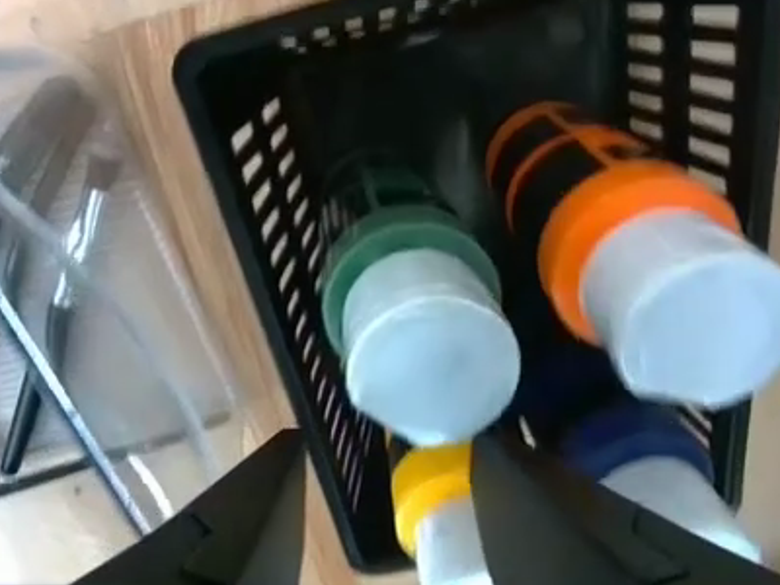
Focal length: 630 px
Operator: What translation, sideways and vertical only, points the jaws at the black basket at (297, 82)?
Robot: Slide 20 millimetres left and 63 millimetres up.
Operator: Ignoring left-right and up-down, how far ahead of the fingers along the gripper's pointing direction is the black basket at (297, 82)?
Robot: 81 millimetres more.
